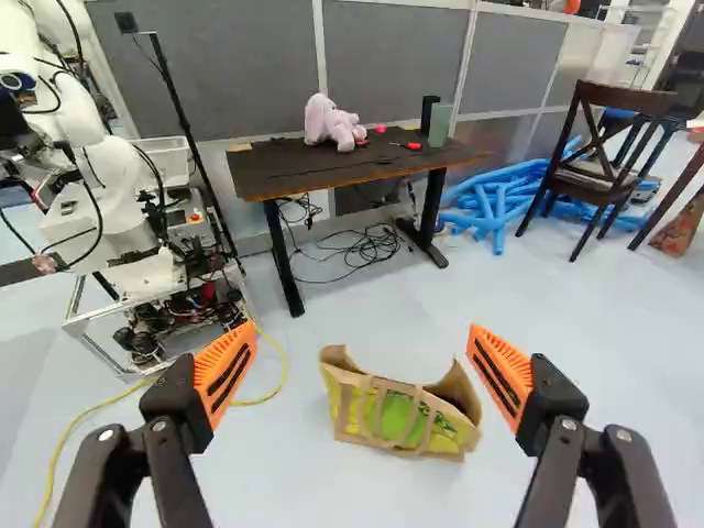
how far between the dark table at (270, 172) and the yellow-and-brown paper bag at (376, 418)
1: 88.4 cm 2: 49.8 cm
1
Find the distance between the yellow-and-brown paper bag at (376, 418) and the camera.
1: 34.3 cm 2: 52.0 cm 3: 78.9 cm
3
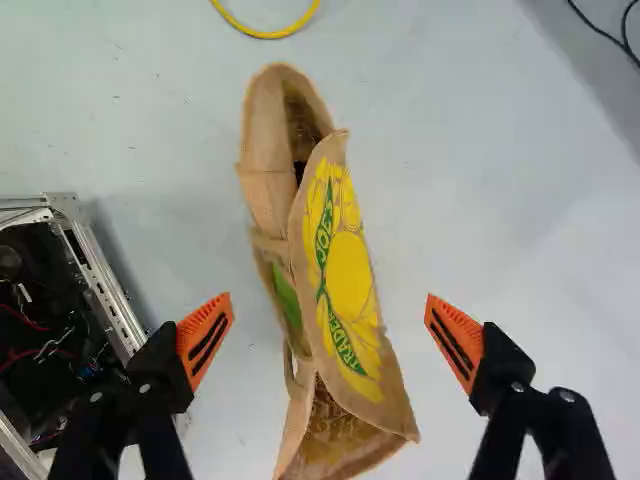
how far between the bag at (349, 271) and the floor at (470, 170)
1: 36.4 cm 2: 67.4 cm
1
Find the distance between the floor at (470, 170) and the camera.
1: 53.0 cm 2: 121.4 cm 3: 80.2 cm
1
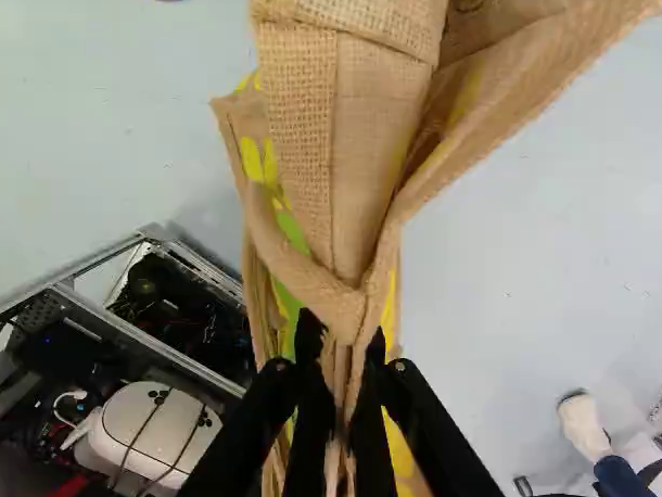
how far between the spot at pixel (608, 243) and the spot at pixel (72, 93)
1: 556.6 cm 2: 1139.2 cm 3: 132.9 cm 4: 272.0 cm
3
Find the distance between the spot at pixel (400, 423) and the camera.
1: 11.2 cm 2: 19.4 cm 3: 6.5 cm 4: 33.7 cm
1
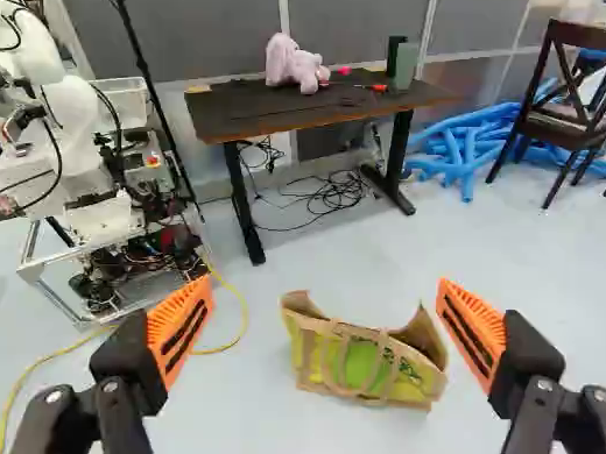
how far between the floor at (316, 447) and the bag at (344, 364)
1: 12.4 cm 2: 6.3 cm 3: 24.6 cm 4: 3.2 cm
3
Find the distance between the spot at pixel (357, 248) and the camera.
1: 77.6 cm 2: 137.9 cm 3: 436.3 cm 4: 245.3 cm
2
